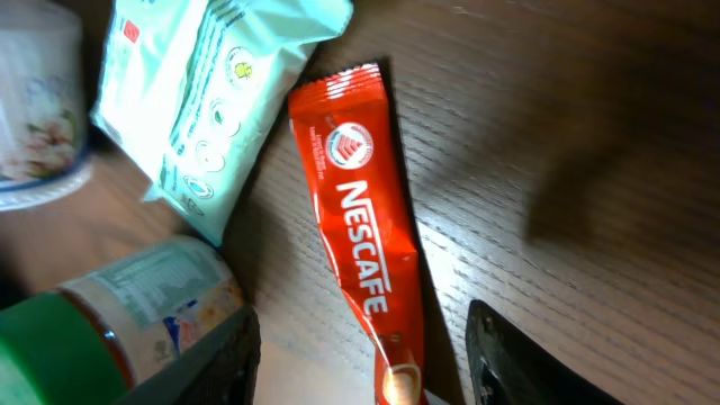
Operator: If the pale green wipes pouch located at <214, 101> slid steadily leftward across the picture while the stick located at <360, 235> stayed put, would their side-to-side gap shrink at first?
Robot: No
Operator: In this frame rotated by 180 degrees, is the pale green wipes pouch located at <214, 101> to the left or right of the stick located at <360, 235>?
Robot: Right
